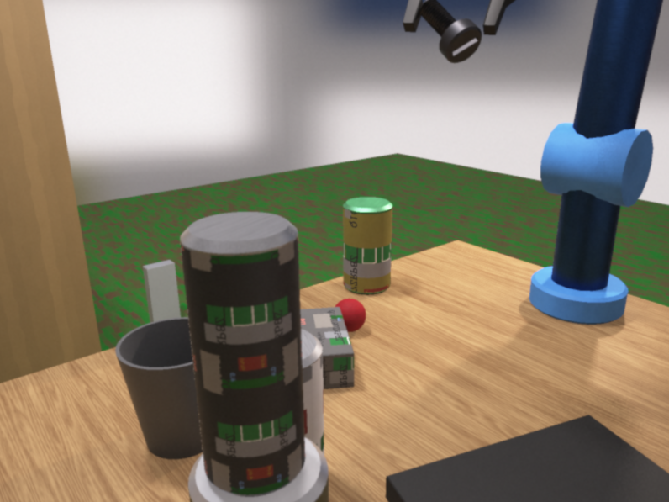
How far back from the lens is the can at x=246, y=349? Use centimetres. Roughly is fine. Spell it out. -> twenty-five centimetres
For the cup at x=163, y=387 and pixel x=590, y=51, whose distance to the camera is larger? -> pixel x=590, y=51
Depth of the bolt at x=451, y=32 from the viewer? Use centimetres. Roughly is fine. Spell it out. -> forty-one centimetres
how far away is pixel x=498, y=0 from the camera in this shot
Use centimetres. Roughly is fine. Spell it out. -> forty-two centimetres
